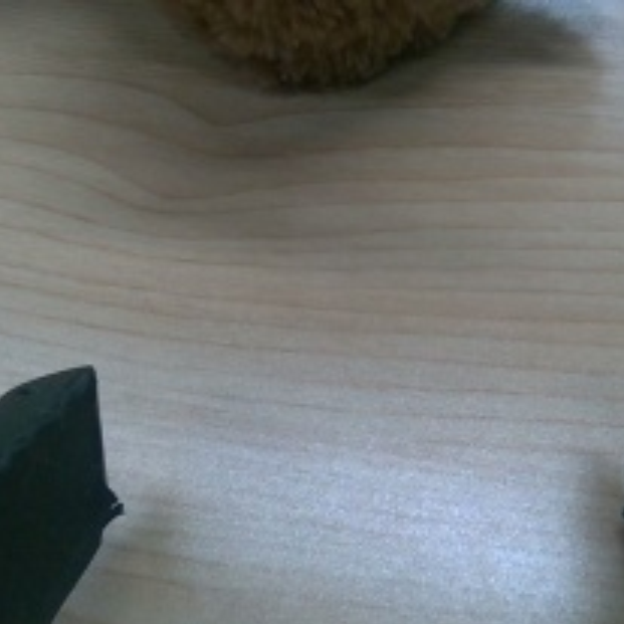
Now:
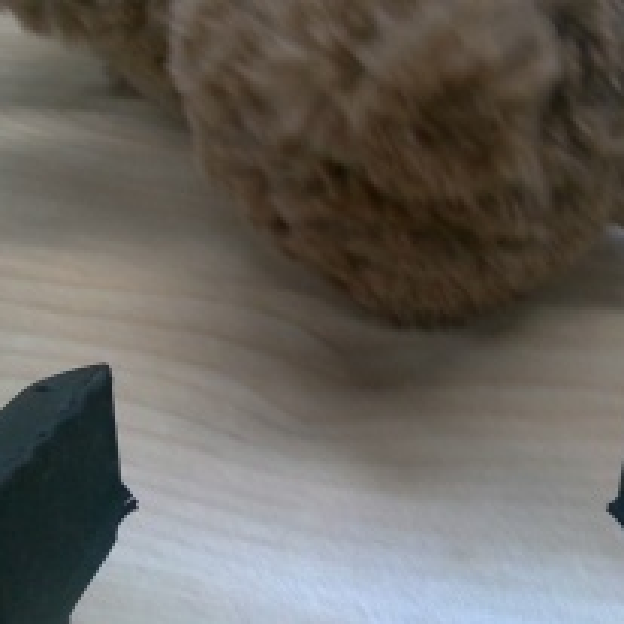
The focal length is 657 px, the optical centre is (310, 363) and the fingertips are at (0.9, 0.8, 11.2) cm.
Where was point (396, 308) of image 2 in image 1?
[284, 73]
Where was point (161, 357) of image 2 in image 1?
out of view
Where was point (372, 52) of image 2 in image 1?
out of view
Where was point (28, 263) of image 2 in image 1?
out of view
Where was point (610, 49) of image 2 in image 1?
out of view
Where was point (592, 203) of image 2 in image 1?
out of view
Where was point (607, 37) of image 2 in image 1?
out of view
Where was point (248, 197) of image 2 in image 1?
out of view
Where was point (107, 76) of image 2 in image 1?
out of view
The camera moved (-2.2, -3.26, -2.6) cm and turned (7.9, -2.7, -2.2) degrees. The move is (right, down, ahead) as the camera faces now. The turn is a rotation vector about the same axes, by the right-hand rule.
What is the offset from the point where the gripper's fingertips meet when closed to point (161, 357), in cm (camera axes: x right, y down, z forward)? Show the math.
Same point in image 1: out of view, so can't triangulate
Depth by eye ≈ 19.4 cm
Right of the camera = (x - centre x) · depth / focal length = (161 - 310) · 19.4 / 657 = -4.4 cm
Down from the camera = (y - centre y) · depth / focal length = (357 - 363) · 19.4 / 657 = -0.2 cm
Offset = (right, down, depth) - fingertips = (-4.4, -0.2, 19.4) - (0.9, 0.8, 11.2) = (-5.3, -1.0, 8.2) cm
Would closing now pinch that exact spot? no
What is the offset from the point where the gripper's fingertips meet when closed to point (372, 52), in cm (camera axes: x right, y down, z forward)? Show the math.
Same point in image 1: out of view, so can't triangulate
Depth by eye ≈ 12.1 cm
Right of the camera = (x - centre x) · depth / focal length = (372 - 310) · 12.1 / 657 = 1.1 cm
Down from the camera = (y - centre y) · depth / focal length = (52 - 363) · 12.1 / 657 = -5.7 cm
Offset = (right, down, depth) - fingertips = (1.1, -5.7, 12.1) - (0.9, 0.8, 11.2) = (0.2, -6.5, 0.9) cm
Would closing now pinch that exact spot? no
